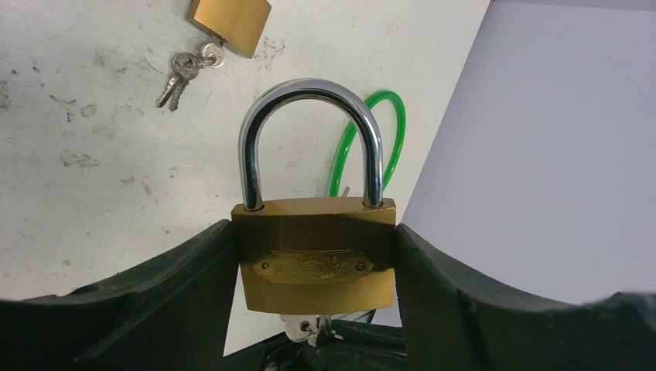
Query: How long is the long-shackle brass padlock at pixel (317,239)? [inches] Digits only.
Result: 3.9
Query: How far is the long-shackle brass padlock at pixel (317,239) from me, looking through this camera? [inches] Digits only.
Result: 5.5
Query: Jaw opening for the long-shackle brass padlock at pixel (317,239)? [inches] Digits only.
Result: 2.2
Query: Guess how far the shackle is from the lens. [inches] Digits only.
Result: 5.1
